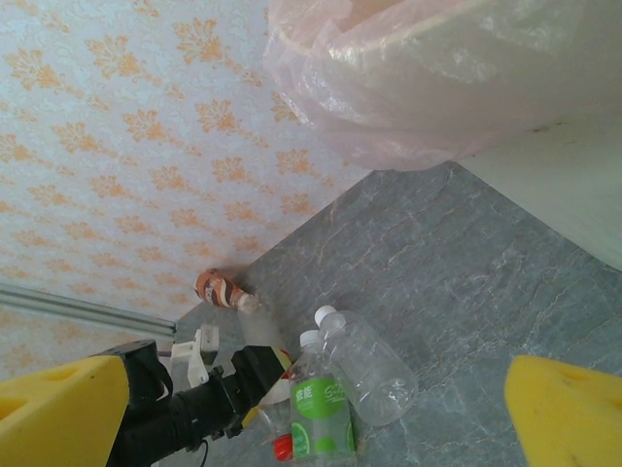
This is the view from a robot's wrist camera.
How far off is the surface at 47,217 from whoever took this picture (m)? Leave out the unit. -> 0.613
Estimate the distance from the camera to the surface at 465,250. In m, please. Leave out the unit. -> 0.395
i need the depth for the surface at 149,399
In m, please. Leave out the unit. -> 0.381
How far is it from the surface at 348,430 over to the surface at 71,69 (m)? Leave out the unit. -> 0.494
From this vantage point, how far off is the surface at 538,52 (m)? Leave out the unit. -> 0.076
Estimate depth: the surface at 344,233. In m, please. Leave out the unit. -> 0.554
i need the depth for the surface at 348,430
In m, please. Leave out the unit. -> 0.404
